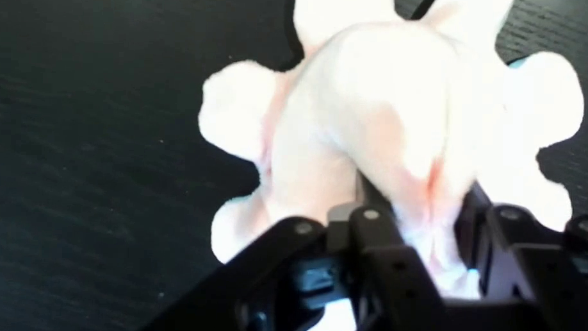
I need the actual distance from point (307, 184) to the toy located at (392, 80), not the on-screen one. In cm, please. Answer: 4.9
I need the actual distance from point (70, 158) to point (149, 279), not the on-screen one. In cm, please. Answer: 7.1
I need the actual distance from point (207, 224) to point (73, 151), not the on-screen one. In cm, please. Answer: 7.2
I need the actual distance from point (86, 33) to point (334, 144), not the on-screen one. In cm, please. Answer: 13.6
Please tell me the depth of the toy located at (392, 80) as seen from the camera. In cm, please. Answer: 15.1
